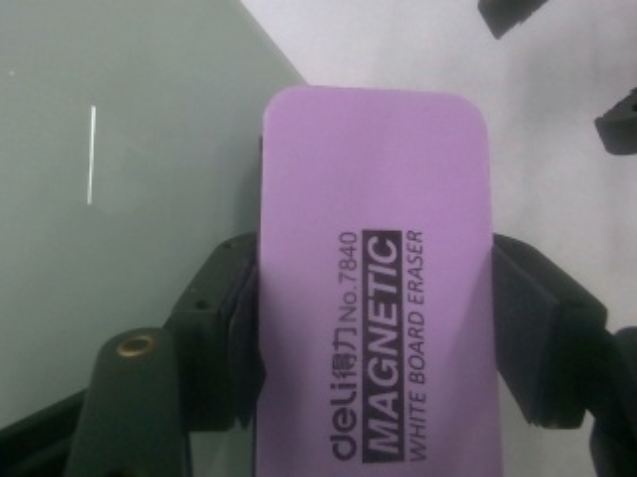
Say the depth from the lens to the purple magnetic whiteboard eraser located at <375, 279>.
80 mm
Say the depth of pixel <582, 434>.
150 mm
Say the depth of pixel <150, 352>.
61 mm
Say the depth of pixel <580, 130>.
217 mm
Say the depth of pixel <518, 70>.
250 mm
